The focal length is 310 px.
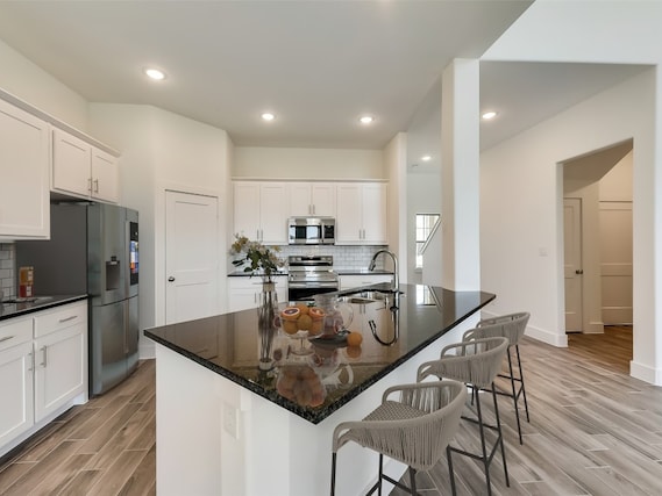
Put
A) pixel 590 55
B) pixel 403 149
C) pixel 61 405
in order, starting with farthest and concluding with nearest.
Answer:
pixel 403 149 > pixel 590 55 > pixel 61 405

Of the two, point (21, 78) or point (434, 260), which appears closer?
point (21, 78)

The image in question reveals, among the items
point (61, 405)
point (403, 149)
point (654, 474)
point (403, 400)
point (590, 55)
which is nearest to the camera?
point (403, 400)

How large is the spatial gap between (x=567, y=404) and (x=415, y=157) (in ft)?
13.2

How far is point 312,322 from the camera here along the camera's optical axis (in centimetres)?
132

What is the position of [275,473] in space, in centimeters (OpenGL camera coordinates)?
(-18, -72, -97)

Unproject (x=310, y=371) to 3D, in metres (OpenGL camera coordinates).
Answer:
(-0.07, -0.41, -1.03)

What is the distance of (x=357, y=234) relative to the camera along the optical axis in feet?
15.8

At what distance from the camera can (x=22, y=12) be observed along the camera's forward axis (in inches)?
78.9

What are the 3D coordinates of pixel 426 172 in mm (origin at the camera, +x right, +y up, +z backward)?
(1975, 1586, -6547)

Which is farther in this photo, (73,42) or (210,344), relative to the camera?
(73,42)

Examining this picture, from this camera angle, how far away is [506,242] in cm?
489

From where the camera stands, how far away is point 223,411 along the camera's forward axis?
1.23 metres

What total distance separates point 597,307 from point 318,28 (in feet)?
17.6

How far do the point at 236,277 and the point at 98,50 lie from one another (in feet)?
9.00

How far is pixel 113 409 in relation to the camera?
236 centimetres

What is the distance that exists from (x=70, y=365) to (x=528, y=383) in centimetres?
395

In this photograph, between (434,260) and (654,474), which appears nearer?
(654,474)

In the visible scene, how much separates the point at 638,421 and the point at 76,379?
14.1 ft

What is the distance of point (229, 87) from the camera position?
120 inches

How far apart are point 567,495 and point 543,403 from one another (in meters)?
1.09

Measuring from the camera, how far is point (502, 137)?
4.75 metres

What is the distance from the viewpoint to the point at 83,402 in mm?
2438
